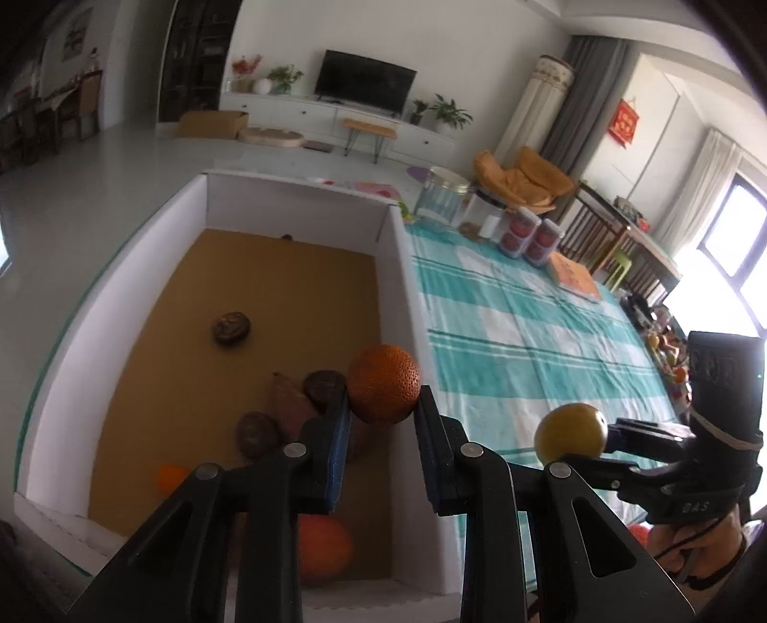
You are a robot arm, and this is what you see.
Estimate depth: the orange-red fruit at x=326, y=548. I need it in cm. Approximately 15 cm.
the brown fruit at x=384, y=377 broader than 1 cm Yes.
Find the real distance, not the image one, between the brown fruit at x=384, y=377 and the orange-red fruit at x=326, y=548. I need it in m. Approximately 0.14 m.
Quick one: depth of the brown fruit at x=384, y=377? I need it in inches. Approximately 4 in.
